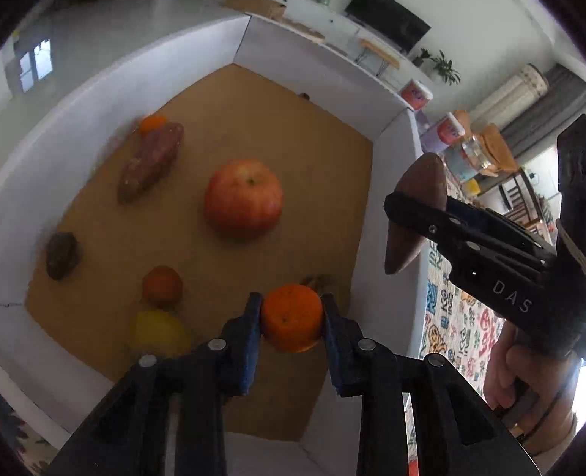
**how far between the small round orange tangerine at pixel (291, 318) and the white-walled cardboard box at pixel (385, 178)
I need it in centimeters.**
Roughly 24.2 cm

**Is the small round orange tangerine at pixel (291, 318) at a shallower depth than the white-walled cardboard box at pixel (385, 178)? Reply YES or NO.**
YES

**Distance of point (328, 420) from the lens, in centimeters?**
Roughly 15.0 cm

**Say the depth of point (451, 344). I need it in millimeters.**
Roughly 296 mm

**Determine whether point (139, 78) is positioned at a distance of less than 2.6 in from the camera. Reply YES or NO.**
NO

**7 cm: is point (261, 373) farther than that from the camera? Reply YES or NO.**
YES

